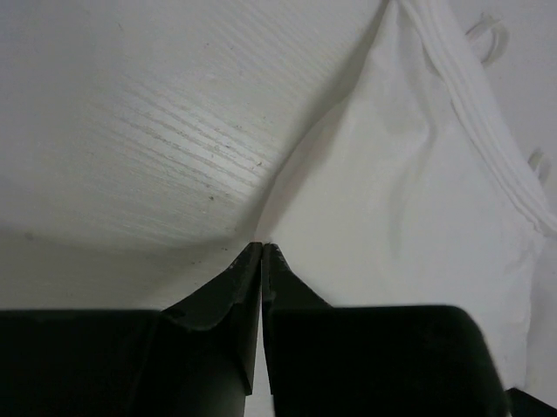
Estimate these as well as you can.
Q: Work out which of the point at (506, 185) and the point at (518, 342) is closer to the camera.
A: the point at (506, 185)
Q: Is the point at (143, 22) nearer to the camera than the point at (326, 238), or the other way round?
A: the point at (143, 22)
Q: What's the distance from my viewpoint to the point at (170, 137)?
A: 13.5cm
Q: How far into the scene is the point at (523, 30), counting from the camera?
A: 28.0cm
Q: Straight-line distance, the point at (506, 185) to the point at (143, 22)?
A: 30.4cm
